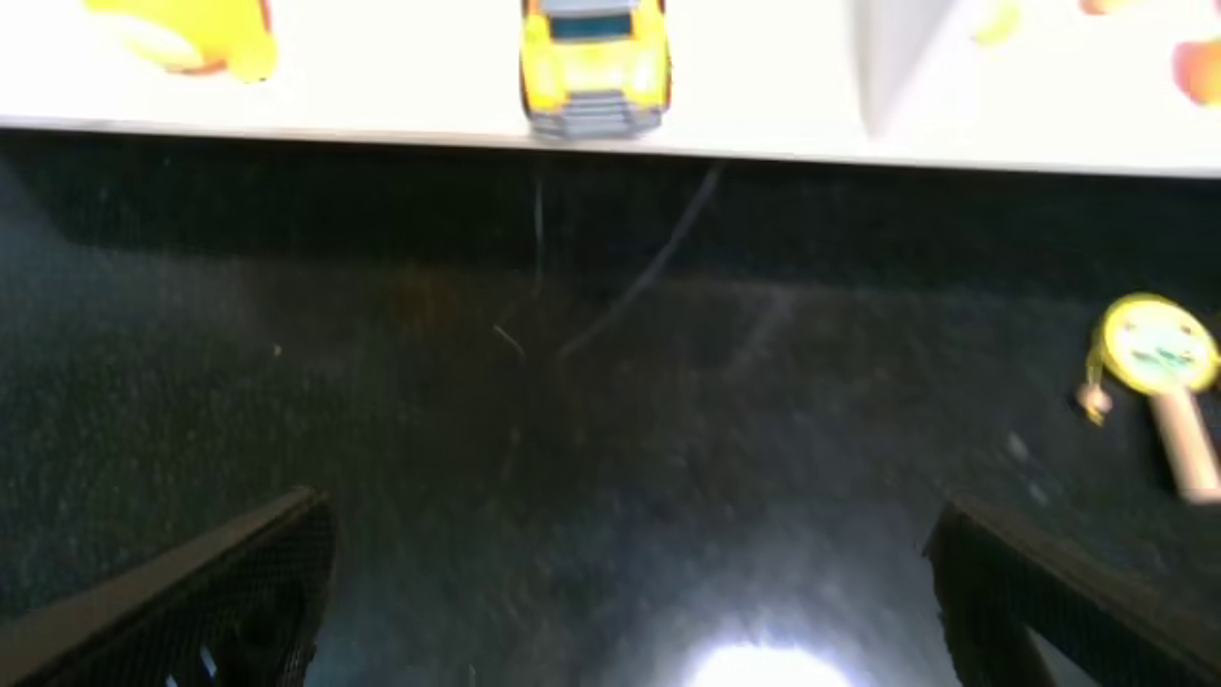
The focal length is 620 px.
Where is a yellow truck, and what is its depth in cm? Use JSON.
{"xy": [594, 69], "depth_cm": 23.1}
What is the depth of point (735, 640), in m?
0.296
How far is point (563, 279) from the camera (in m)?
0.356
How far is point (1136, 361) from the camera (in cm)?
32.2
